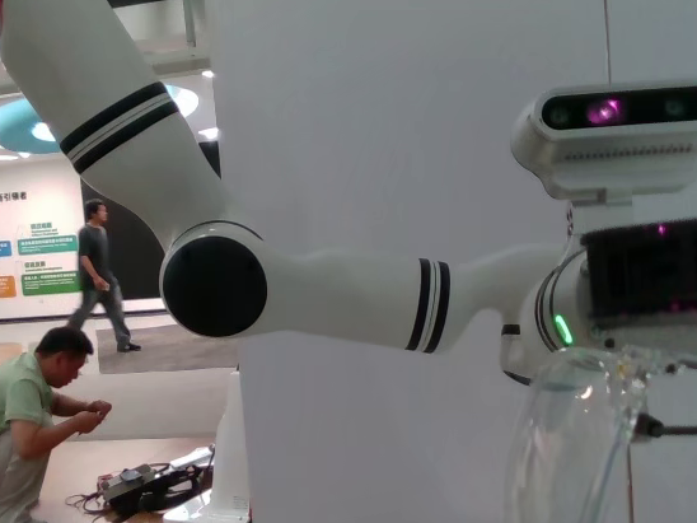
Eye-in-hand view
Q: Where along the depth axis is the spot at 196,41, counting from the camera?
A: approximately 358.8 centimetres
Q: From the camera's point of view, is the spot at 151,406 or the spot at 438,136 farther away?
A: the spot at 151,406
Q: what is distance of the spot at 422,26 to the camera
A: approximately 71.6 centimetres
